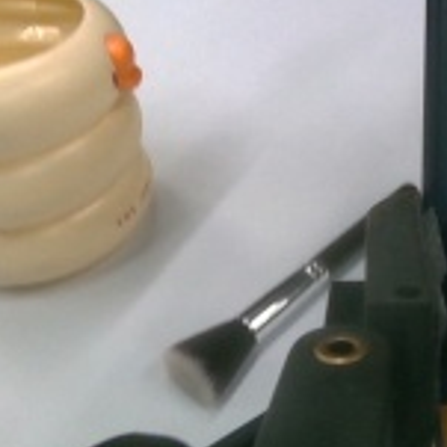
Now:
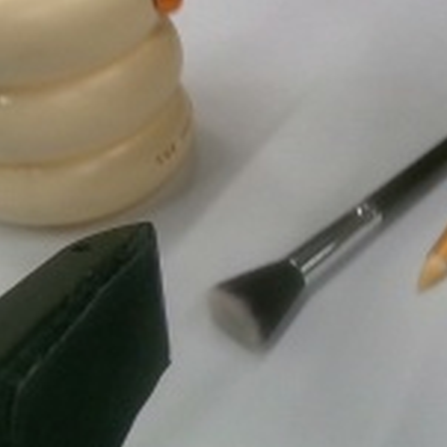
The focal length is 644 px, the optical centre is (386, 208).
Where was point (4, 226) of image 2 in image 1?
out of view
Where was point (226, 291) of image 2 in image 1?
[183, 352]
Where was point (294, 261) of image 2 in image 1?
[246, 320]
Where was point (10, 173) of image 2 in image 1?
out of view
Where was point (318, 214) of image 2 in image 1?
[270, 270]
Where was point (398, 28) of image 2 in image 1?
[350, 81]
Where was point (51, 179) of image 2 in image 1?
[15, 244]
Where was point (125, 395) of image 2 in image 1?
on the gripper
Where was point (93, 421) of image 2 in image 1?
on the gripper
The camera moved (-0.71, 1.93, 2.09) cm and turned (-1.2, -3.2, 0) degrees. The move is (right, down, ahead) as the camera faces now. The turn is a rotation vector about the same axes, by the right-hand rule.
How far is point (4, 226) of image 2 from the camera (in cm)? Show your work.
Match in image 1: out of view, so can't triangulate
Estimated depth: about 25.5 cm
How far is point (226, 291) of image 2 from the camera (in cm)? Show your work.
Match in image 1: (183, 352)
Lens distortion: small
Without the rotation = (183, 352) rotated by (1.2, 3.2, 0) degrees = (223, 336)
Parallax in y = 336 - 291 = 45 px
Pixels from centre = 336 - 208 = 128 px
Depth = (focal length * move down - pixels from centre * move ahead) / parallax = (644 * 1.93 - 128 * 2.09) / 45 = (1242.92 - 267.52) / 45 = 975.4 / 45 = 21.7 cm
